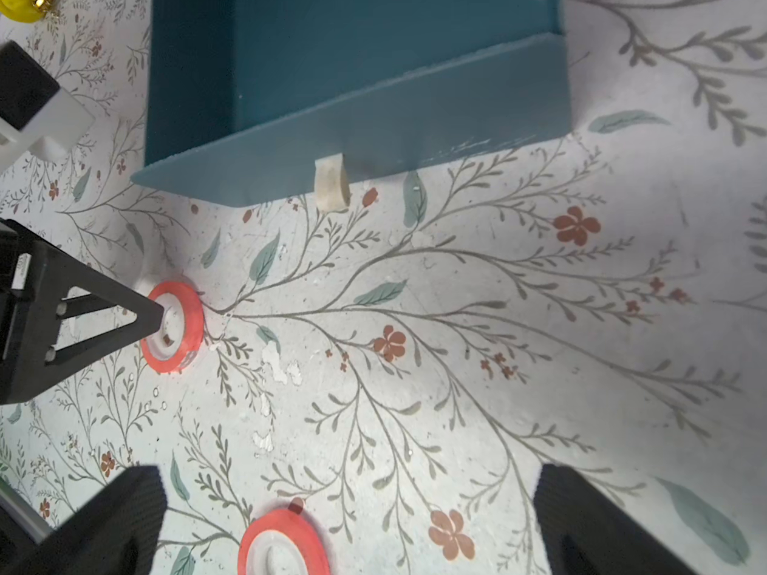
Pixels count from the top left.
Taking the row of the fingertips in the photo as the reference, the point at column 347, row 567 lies below it.
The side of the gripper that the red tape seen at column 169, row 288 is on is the left.
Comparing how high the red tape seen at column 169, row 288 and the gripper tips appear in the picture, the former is higher.
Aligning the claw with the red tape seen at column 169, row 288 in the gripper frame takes 4.9in to the left and 2.0in down.
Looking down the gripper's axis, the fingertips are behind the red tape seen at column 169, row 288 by 6.9in.
